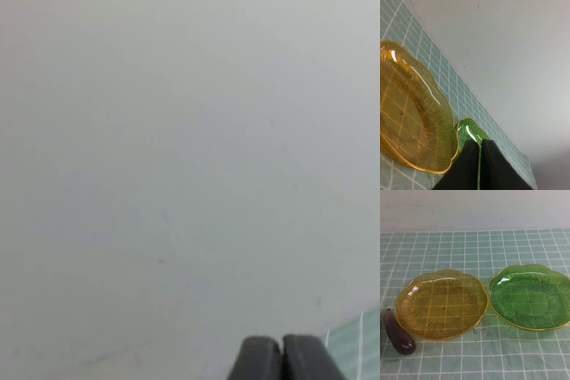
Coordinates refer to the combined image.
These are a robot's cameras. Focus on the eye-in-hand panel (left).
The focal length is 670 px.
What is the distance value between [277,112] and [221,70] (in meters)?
0.078

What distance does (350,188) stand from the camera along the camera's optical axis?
2.477 ft

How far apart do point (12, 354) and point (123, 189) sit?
28.4 centimetres

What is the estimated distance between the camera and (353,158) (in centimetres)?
74.4

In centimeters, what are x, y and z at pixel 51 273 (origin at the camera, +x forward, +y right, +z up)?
(85.7, -17.2, -10.6)

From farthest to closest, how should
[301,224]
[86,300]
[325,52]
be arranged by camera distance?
[86,300] > [301,224] > [325,52]

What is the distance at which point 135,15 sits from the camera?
0.728 m

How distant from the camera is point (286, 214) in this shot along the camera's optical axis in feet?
2.560

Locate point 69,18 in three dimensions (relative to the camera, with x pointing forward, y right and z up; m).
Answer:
(0.726, -0.125, 0.179)

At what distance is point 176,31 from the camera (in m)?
0.733

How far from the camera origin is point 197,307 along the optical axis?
0.842 m

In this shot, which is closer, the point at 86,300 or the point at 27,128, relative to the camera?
the point at 27,128

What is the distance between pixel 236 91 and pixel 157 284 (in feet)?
0.869

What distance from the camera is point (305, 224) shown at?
0.780 m

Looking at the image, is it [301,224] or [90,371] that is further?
[90,371]

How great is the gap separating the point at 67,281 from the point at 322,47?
1.399 ft

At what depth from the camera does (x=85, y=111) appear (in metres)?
0.774

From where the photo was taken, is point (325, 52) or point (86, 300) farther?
point (86, 300)

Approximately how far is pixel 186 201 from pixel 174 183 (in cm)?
2.6

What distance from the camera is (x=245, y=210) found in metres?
0.790

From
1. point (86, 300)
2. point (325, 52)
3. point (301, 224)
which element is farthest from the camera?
point (86, 300)

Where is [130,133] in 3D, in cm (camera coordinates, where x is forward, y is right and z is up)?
(78.0, -6.8, 6.5)
